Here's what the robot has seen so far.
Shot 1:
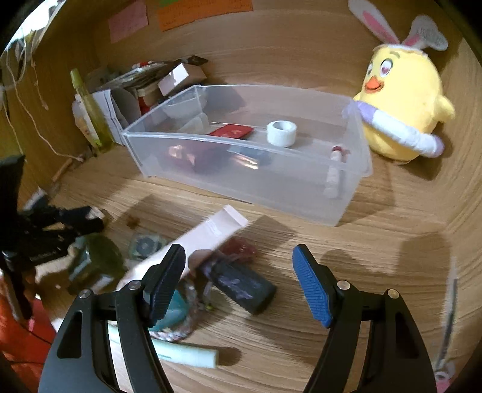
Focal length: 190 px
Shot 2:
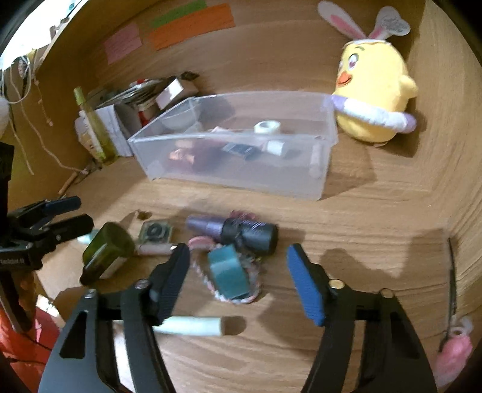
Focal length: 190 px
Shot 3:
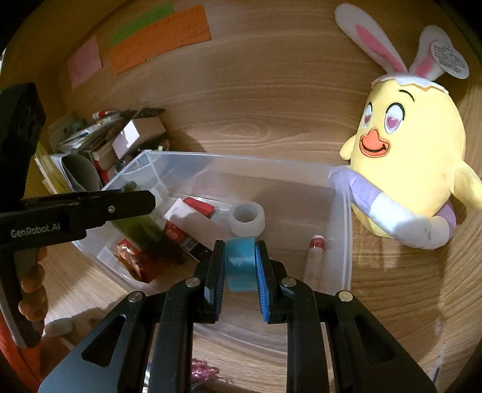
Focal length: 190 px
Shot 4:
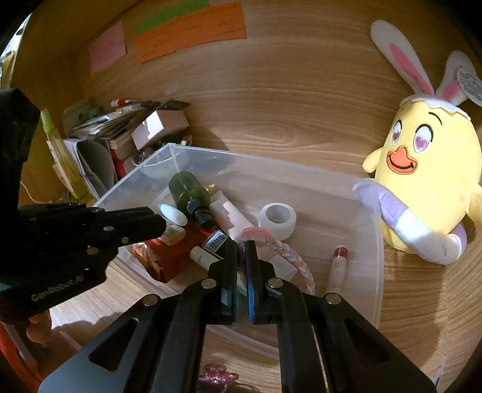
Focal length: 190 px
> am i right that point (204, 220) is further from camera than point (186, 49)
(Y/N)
N
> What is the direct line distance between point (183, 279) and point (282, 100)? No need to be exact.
approx 0.26 metres
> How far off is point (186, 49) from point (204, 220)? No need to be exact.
About 0.26 metres.
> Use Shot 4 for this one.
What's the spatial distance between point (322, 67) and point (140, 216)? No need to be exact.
About 0.27 metres apart.
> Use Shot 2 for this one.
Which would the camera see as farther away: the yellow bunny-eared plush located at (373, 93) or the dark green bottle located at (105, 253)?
The yellow bunny-eared plush is the more distant one.
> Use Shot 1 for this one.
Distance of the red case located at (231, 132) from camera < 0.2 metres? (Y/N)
N
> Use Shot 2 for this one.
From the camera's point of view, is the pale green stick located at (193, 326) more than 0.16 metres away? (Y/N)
N
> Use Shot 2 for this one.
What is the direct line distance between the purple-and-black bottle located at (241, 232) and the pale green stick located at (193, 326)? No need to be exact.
My estimate is 0.08 metres.
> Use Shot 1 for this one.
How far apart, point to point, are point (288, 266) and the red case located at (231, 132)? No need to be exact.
Looks like 0.21 metres.
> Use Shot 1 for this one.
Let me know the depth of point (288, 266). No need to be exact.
Maybe 0.14 metres.
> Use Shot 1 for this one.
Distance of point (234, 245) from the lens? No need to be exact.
The camera is 0.15 metres from point (234, 245).
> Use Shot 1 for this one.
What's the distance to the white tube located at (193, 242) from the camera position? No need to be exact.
0.13 metres.
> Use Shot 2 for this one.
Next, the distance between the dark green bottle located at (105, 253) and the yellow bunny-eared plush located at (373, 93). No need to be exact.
It comes to 0.36 metres.
